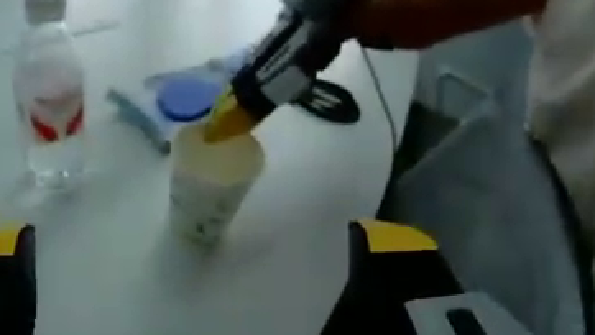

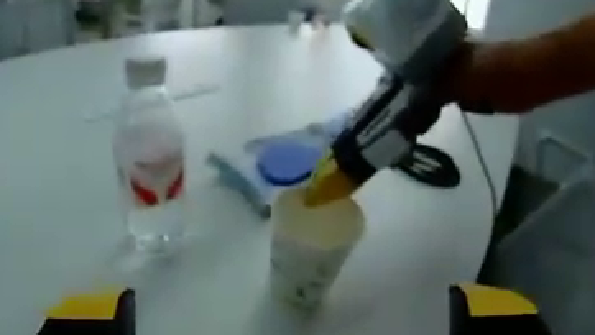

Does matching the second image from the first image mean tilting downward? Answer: no
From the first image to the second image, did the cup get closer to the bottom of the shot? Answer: yes
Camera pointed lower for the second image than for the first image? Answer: no
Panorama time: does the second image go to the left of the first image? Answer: yes
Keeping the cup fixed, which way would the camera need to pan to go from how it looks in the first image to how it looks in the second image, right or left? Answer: left
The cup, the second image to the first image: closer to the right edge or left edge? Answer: left edge
